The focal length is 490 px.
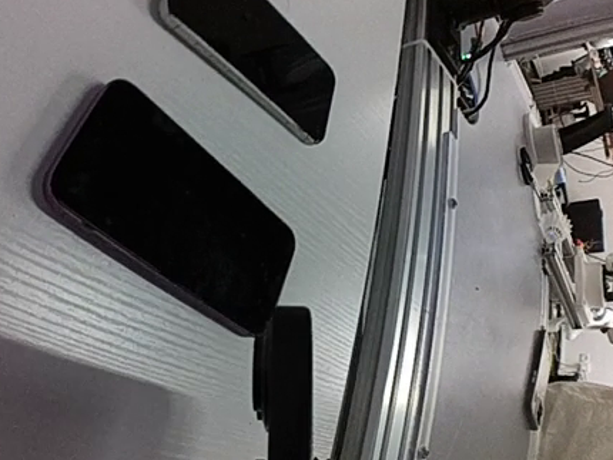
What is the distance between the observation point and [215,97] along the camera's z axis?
267 mm

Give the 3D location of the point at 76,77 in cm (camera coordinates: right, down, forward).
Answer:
(-10.5, -7.1, 19.9)

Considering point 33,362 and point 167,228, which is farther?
point 167,228

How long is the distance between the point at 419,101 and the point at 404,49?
0.071 meters

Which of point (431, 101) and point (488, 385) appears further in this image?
point (488, 385)

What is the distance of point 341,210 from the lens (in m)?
0.350

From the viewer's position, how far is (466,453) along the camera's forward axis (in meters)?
0.464

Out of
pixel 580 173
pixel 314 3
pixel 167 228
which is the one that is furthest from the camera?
pixel 580 173

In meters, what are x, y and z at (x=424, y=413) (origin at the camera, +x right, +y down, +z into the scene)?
(0.100, 0.154, 0.383)

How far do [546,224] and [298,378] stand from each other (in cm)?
89.1

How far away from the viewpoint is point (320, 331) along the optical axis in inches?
12.36

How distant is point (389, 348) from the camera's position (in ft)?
1.183

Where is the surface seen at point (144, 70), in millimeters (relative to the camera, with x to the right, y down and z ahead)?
(-82, -82, 230)

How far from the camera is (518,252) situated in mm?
685

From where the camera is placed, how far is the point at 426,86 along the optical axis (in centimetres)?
47.9

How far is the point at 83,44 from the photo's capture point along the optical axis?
0.664 feet

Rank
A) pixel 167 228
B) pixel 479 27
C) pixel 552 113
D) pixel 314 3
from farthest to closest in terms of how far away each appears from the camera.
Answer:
pixel 552 113
pixel 479 27
pixel 314 3
pixel 167 228

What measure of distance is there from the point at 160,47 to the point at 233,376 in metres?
0.181

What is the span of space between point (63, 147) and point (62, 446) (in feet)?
0.418

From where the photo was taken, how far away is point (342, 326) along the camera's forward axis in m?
0.334

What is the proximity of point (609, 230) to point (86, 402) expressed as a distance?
5.923 m

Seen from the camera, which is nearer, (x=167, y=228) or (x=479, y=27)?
(x=167, y=228)

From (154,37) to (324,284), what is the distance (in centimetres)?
18.8
